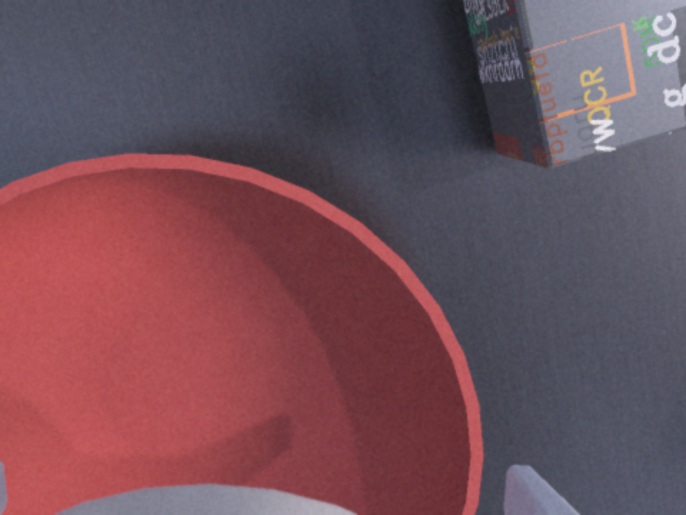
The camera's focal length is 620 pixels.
I'd like the distance from the camera to the bowl at (166, 349).
Answer:
187 millimeters or so.
I'd like the distance from the camera to the spot at (282, 235).
Answer:
167 millimeters or so.
I'd like the distance from the camera to the spot at (105, 305).
Answer:
182 millimeters or so.
I'd like the distance from the camera to the spot at (336, 454).
Answer:
194 millimeters or so.
I'd like the distance from the camera to the spot at (660, 163).
Answer:
184 millimeters or so.
I'd like the distance from the camera to the spot at (453, 301).
Answer:
191 millimeters or so.
